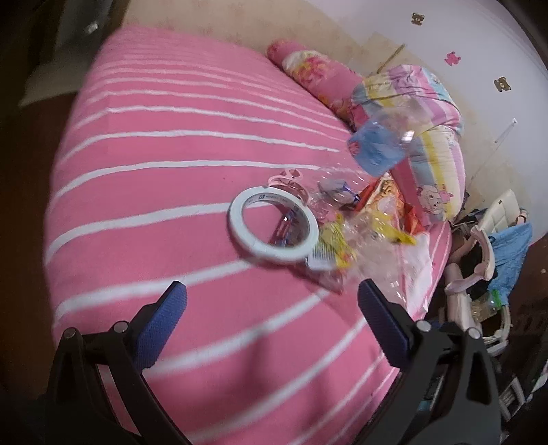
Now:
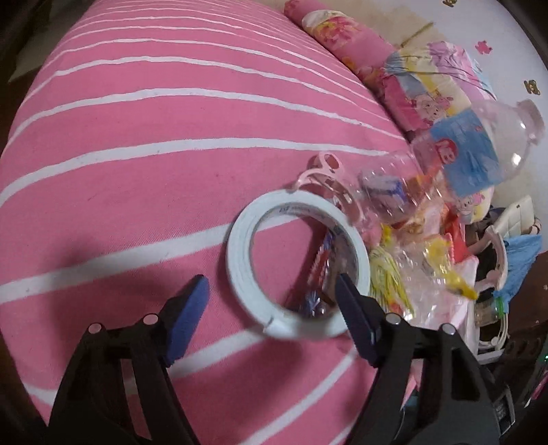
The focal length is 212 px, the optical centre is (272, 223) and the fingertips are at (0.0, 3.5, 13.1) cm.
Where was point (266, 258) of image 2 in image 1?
[253, 222]
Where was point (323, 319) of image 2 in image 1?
[286, 250]
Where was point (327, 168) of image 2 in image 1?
[289, 175]
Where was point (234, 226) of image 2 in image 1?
[233, 203]
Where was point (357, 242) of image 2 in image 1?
[309, 214]
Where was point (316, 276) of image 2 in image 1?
[281, 232]
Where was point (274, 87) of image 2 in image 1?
[256, 128]
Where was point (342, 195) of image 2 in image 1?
[299, 190]
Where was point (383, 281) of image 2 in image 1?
[336, 242]
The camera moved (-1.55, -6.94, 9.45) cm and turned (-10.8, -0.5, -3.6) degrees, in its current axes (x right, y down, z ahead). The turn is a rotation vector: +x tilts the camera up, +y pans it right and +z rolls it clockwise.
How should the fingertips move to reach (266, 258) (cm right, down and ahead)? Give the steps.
In image 1: (253, 222)
Lens distortion: small
Corrected for the turn = (253, 222) rotated by (10.8, 0.5, 3.6) degrees = (256, 180)
Shift in y = 180 − 258 = -78 px
Pixels from centre = 180 − 223 = -43 px
Depth = (focal length × move down − pixels from centre × move ahead) / shift = (212 × (-6.94) − (-43) × 9.45) / (-78) = (-1471.28 − (-406.35)) / (-78) = -1064.93 / (-78) = 13.7 cm
Right of the camera = (x − centre x) × depth / focal length = (266 − 272) × 13.7 / 212 = -0.4 cm
Down from the camera = (y − centre y) × depth / focal length = (258 − 223) × 13.7 / 212 = 2.3 cm
Offset = (right, down, depth) − fingertips = (-0.4, 2.3, 13.7) − (0.0, 3.5, 13.1) = (-0.4, -1.2, 0.6) cm
Would closing now pinch that exact spot? maybe
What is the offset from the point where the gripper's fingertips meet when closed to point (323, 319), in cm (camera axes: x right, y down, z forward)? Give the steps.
In image 1: (286, 250)
Lens distortion: too large to triangulate
Depth by eye ≈ 11.3 cm
Right of the camera ≈ 3.0 cm
Down from the camera ≈ 5.7 cm
Offset = (right, down, depth) − fingertips = (3.0, 5.7, 11.3) − (0.0, 3.5, 13.1) = (3.0, 2.2, -1.8) cm
Would closing now pinch that exact spot? maybe
